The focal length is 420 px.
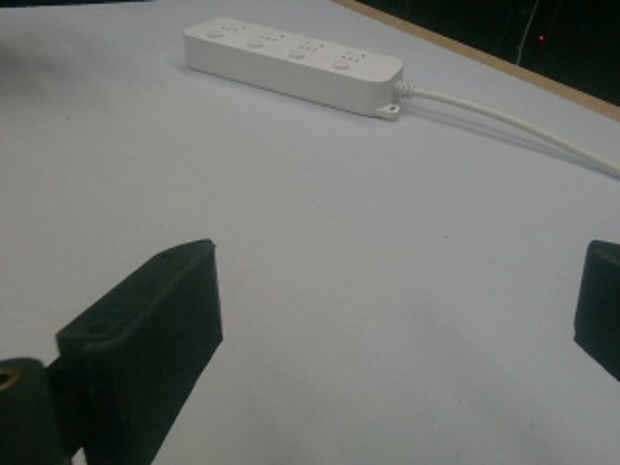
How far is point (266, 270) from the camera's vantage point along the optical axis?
0.22 meters

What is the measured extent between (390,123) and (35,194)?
0.834ft

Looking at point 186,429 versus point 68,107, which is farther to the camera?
point 68,107

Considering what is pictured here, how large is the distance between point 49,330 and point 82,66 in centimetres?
30.1

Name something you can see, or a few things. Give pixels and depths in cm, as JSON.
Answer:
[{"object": "power strip", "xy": [293, 64], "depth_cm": 35.9}]

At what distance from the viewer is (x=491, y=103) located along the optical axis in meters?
0.40

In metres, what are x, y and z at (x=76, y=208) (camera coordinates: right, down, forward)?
(-0.131, -0.014, 0.250)

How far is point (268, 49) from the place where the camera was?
0.38m

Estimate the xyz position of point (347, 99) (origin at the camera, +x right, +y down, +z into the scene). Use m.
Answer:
(0.032, -0.112, 0.354)

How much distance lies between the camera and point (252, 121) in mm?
340

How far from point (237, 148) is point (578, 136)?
298mm

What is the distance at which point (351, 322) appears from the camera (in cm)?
19.6

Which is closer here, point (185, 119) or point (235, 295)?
point (235, 295)

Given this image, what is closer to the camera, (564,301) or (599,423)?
(599,423)

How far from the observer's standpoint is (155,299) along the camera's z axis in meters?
0.07

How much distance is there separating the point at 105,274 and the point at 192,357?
15.0cm

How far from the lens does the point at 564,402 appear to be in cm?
16.8

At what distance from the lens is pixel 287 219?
0.822 feet
